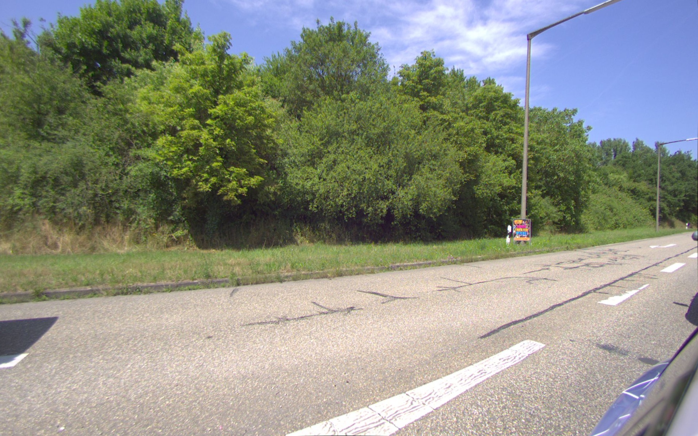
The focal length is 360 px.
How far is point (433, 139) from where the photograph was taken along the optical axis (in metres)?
16.1

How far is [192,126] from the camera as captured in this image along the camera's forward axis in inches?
496

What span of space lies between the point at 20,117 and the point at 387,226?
15936mm

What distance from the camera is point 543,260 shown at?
11.7 meters

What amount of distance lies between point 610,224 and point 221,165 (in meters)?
41.0

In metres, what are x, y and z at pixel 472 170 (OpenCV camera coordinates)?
(6.43, -2.07, 18.10)

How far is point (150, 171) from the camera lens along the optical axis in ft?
40.6

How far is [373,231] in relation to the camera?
1744 centimetres

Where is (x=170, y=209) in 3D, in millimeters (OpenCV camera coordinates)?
(-6537, -177, 13552)

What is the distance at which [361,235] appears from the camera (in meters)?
16.9

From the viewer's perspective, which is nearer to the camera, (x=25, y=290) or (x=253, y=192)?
(x=25, y=290)

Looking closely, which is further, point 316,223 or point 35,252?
point 316,223

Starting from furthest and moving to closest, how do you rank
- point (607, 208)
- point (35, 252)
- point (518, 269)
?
point (607, 208)
point (35, 252)
point (518, 269)

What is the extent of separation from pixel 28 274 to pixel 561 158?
1282 inches

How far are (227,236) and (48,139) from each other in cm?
773

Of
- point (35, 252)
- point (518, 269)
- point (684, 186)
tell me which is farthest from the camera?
point (684, 186)

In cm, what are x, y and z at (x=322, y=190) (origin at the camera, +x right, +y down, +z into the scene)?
(-83, -86, 1357)

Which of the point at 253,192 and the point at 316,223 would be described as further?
the point at 316,223

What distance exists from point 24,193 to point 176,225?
4633mm

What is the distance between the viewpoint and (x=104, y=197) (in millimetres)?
14326

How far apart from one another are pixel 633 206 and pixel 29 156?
61.6 m

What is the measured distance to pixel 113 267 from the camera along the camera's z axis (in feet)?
25.4

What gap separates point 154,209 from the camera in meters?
13.0
